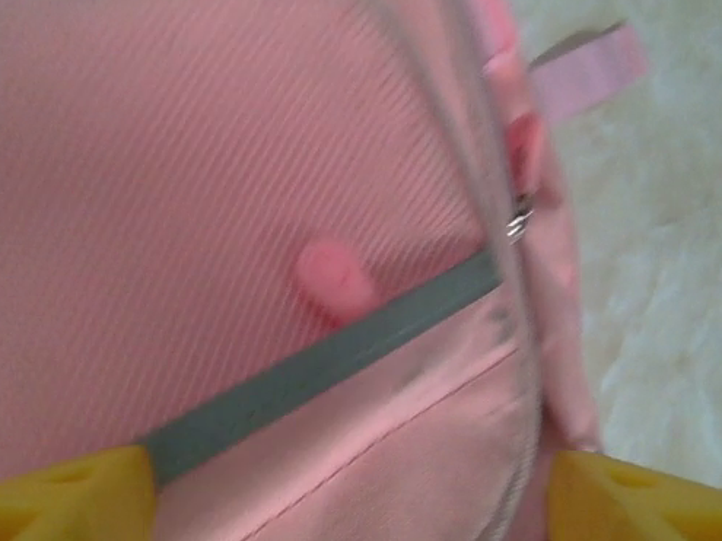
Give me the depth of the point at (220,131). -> 12.4 centimeters
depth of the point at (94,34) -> 11.6 centimeters
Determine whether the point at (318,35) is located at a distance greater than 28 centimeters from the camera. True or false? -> false
